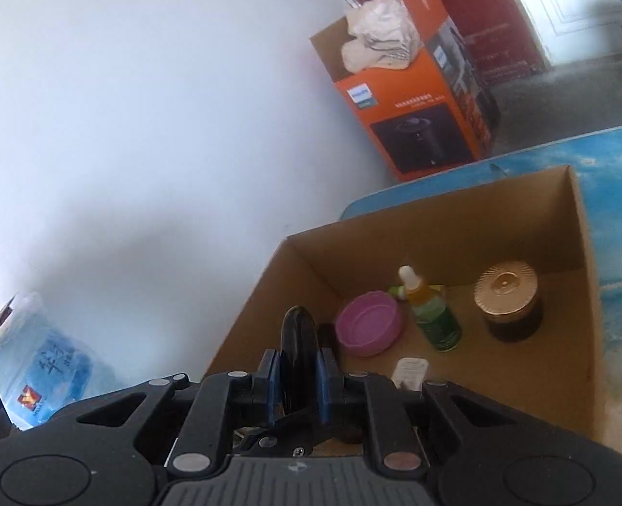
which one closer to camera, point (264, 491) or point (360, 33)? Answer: Point (264, 491).
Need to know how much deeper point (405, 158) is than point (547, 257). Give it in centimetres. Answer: ~112.0 centimeters.
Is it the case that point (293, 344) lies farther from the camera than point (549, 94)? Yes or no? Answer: No.
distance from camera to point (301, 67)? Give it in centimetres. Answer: ~127.7 centimeters.
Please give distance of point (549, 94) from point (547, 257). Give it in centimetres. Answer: ~148.6 centimeters.
